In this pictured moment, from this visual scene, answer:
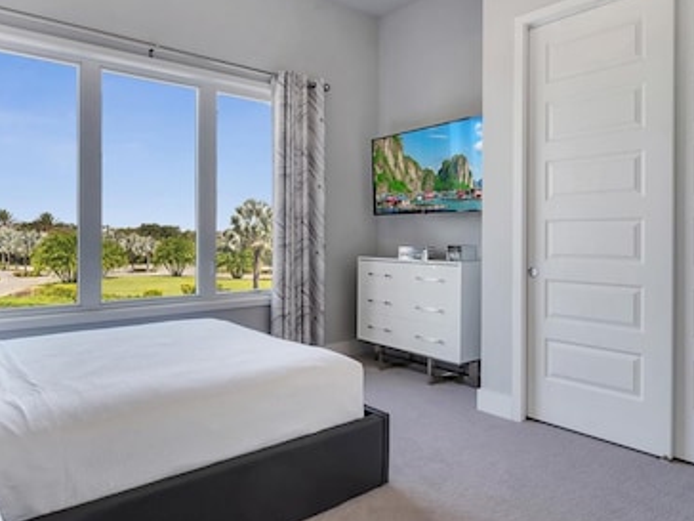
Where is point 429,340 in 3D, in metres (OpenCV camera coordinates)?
(0.58, 0.58, 3.83)

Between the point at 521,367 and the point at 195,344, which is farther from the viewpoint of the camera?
the point at 521,367

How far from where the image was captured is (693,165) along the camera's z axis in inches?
102

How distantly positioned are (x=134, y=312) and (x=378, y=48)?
3.26 meters

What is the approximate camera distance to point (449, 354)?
3.71 m

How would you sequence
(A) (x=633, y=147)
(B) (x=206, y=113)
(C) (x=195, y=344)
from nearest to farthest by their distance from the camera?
(C) (x=195, y=344) → (A) (x=633, y=147) → (B) (x=206, y=113)

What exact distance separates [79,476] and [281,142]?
9.64ft

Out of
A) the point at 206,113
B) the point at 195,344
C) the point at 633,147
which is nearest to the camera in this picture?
the point at 195,344

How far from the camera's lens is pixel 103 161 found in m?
3.15

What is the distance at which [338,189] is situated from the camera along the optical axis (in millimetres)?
4435

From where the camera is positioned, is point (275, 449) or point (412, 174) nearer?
point (275, 449)

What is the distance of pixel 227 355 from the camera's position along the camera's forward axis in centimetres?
207

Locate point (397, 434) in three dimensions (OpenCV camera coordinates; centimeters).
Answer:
(26, 96, 290)

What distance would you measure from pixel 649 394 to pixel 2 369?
9.82 ft

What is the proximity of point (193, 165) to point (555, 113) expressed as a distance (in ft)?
8.11

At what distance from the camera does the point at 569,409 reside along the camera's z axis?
3040 millimetres

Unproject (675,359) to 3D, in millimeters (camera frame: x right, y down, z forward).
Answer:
(1585, 474, 2694)

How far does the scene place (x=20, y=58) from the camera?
9.24 ft

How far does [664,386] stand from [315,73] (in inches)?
128

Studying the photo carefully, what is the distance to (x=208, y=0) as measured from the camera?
349cm

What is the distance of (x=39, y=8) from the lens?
2.71 m

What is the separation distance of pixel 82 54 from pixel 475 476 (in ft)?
11.0
